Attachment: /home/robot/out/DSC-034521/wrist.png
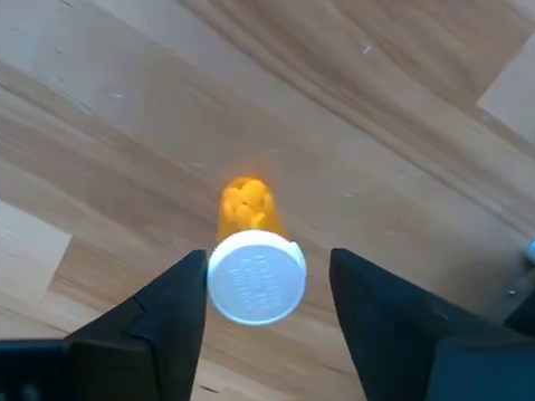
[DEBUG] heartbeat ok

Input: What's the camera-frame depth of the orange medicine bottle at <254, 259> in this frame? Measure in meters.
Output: 0.095
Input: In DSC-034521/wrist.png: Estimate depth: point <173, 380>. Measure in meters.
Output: 0.067
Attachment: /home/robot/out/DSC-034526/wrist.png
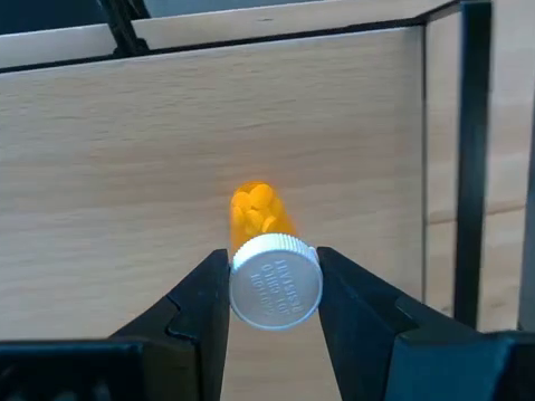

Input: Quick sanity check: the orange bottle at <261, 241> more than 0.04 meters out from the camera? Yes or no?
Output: Yes
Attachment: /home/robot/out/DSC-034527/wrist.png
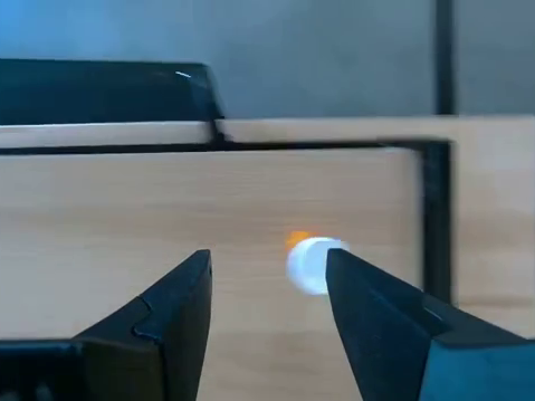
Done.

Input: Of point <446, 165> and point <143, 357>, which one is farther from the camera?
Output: point <446, 165>
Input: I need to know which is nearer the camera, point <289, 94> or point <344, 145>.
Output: point <344, 145>
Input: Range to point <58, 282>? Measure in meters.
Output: 0.233
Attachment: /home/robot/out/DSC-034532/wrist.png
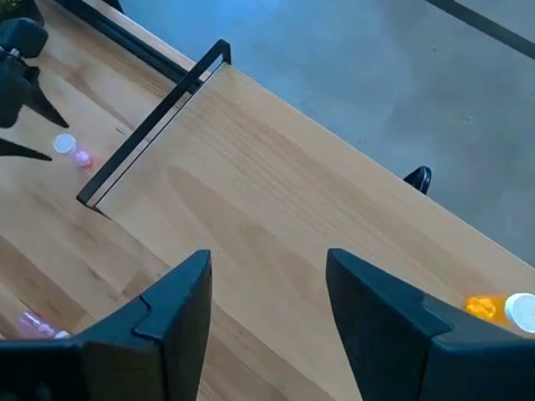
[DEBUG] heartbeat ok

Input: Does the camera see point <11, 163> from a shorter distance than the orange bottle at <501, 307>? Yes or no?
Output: No
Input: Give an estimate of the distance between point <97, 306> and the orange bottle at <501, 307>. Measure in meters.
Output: 0.430
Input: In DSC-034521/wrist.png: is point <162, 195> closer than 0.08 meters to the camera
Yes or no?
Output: No
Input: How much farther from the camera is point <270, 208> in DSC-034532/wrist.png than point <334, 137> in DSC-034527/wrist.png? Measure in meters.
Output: 0.097
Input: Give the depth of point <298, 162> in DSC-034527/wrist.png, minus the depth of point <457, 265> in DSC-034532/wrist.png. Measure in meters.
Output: -0.096
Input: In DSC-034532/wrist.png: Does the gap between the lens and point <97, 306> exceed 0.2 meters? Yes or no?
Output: Yes
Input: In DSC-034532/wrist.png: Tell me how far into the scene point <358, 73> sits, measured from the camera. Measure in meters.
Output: 1.529
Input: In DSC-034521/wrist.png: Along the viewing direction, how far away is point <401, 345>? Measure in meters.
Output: 0.072
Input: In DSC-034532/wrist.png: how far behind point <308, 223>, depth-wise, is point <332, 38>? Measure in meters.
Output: 1.229
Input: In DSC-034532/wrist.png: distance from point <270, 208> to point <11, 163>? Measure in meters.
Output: 0.404
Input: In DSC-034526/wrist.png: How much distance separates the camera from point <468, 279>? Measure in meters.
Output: 0.152
